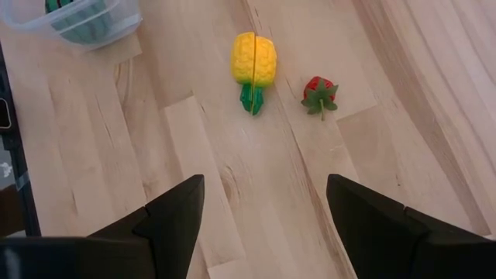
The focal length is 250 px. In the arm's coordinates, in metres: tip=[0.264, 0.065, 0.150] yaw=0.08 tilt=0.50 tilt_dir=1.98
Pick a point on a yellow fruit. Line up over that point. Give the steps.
Yellow fruit: at (253, 65)
Spot straight below the gripper: (283, 176)
Gap right in the image: about -0.025 m
Gap up in the image: about 0.108 m
Image right, in the arm's axes = (cos(yaw), sin(yaw)) = (cos(0.08), sin(0.08)) = (0.997, 0.080)
Image up, in the arm's axes = (-sin(yaw), cos(yaw)) = (-0.080, 0.997)
Move = gap right * image right + gap up * image up = -0.025 * (0.997, 0.080) + 0.108 * (-0.080, 0.997) = (-0.034, 0.106) m
Goal = tip + move = (0.264, 0.065) + (-0.034, 0.106) = (0.230, 0.171) m
Distance to move = sqrt((-0.034)^2 + 0.106^2) = 0.111 m
Lined up before moving (within 0.02 m)? 0.111 >= 0.02, so no
